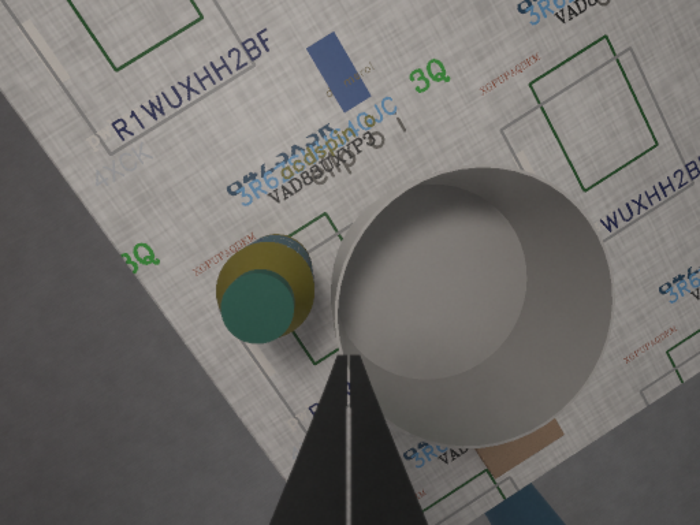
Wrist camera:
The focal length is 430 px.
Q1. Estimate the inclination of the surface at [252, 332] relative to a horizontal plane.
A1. 0 degrees

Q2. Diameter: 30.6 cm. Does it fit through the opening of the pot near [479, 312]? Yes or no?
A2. no

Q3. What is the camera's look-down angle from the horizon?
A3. 81 degrees

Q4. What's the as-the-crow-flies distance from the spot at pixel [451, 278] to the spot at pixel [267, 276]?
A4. 16.8 cm

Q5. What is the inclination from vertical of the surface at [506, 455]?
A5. 90 degrees

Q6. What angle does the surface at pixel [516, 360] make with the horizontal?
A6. 86 degrees

